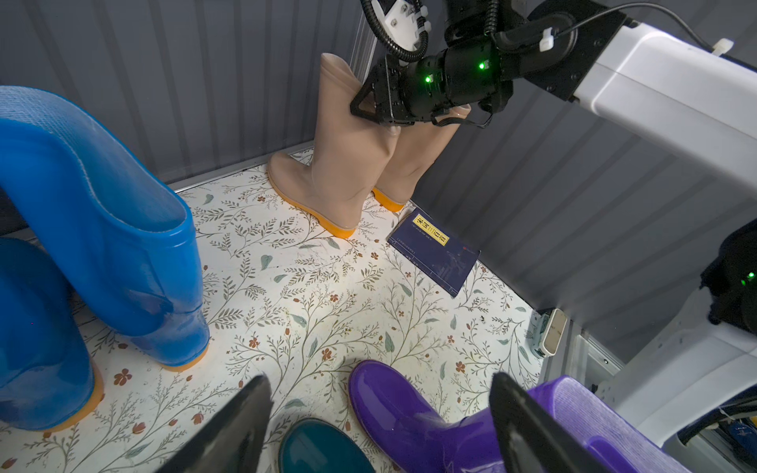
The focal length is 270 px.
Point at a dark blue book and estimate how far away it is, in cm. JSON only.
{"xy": [432, 250], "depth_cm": 59.9}
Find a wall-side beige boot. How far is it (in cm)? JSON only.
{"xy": [327, 188], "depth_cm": 48.1}
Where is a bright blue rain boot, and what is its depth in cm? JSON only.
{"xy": [111, 224], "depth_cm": 15.2}
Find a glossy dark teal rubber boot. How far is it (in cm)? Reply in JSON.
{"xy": [316, 449], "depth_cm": 29.7}
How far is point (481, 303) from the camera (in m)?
0.573
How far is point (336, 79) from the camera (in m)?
0.377
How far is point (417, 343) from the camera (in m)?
0.468
